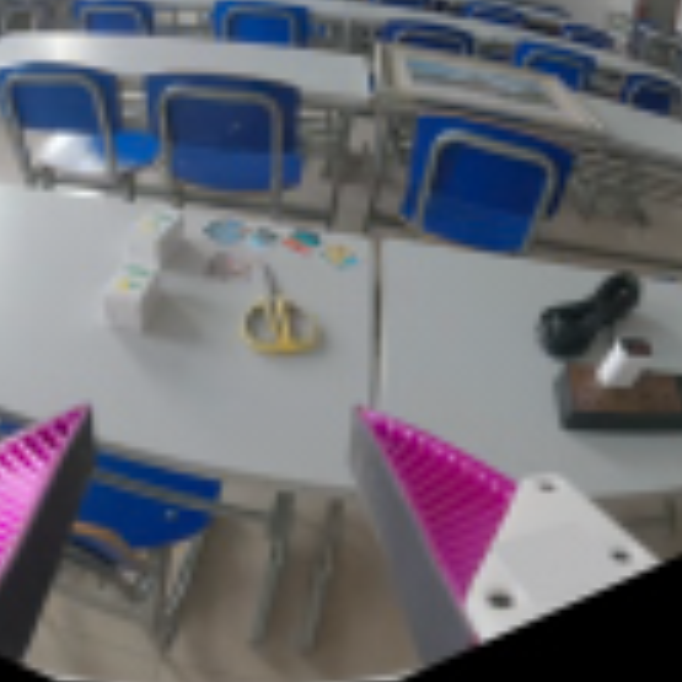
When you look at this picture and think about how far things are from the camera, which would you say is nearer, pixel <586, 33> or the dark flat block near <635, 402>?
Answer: The dark flat block near <635, 402>
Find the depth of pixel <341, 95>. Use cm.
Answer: 116.8 cm
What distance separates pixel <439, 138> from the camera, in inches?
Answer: 43.4 in
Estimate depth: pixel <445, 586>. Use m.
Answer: 0.089 m
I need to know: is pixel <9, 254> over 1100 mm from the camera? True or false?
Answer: False
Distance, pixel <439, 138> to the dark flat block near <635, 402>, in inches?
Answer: 30.2 in
